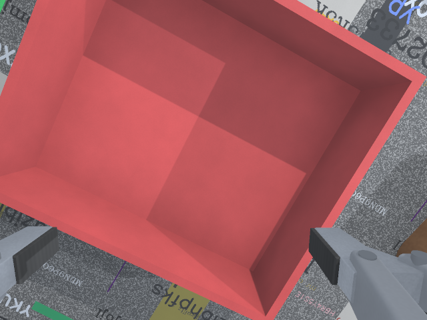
Operator: What is the depth value of the bin at pixel x=196, y=134, in cm? Number only.
Robot: 23.7
Operator: Find the distance between pixel x=290, y=113 and the camera. I need it in cm. Number only.
Robot: 23.5
Operator: Please tell me the depth of pixel x=36, y=286 as seen from the camera. I need it in cm. Number only.
Robot: 26.4
Operator: Pixel x=379, y=113 — depth, in cm? Number only.
Robot: 19.0
Operator: How much is the distance from the bin at pixel x=196, y=134 to pixel x=299, y=190, in cm? Number only.
Robot: 11.3
Operator: Distance of pixel x=36, y=286 relative to pixel x=267, y=242, in cm? Number only.
Robot: 24.3
Operator: How far back from the lens is pixel x=18, y=316, in cm? Number only.
Robot: 27.0
Operator: How far is pixel x=290, y=113 to pixel x=250, y=246, in cm? Number only.
Robot: 13.5
